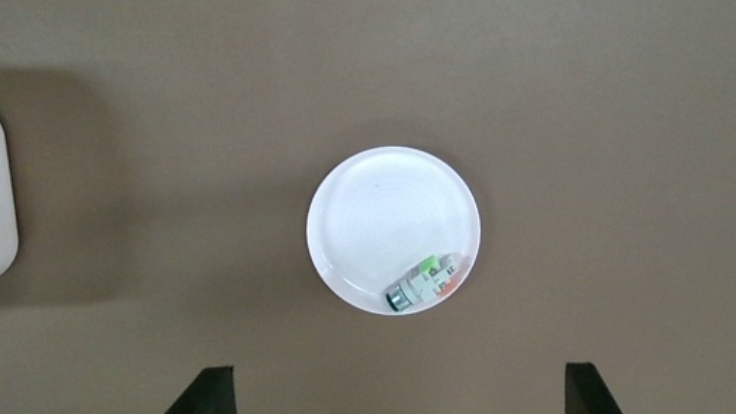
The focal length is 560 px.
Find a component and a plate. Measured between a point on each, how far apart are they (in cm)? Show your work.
Component: at (421, 285), depth ≈ 58.9 cm
Plate: at (383, 212), depth ≈ 61.0 cm
Offset across the image ≈ 8.5 cm
Depth offset = 61.0 − 58.9 = 2.1 cm
Straight-line distance = √(offset across the image² + depth offset²) = √(8.5² + 2.1²) = 8.8 cm
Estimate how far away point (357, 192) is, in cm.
60.6
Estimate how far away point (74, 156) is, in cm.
59.2
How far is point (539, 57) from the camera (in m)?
0.592
